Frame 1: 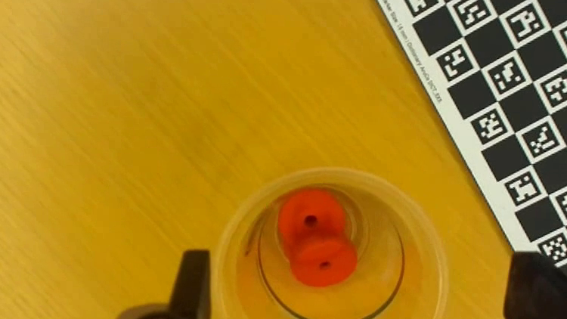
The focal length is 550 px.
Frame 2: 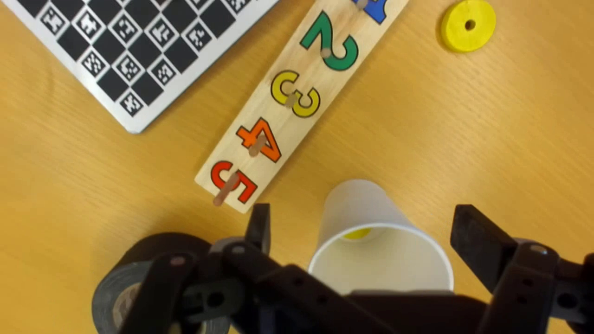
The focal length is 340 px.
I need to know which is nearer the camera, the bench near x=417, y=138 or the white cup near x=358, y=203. white cup
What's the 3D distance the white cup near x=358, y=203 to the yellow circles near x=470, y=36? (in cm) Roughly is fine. 15
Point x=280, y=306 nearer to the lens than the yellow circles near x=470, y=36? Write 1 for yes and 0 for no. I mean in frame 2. 1
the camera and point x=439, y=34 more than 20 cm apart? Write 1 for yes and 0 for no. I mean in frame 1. 1
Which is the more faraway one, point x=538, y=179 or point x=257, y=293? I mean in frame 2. point x=538, y=179
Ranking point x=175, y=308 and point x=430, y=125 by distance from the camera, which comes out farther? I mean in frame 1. point x=430, y=125
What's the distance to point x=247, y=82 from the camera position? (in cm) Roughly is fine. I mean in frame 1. 33
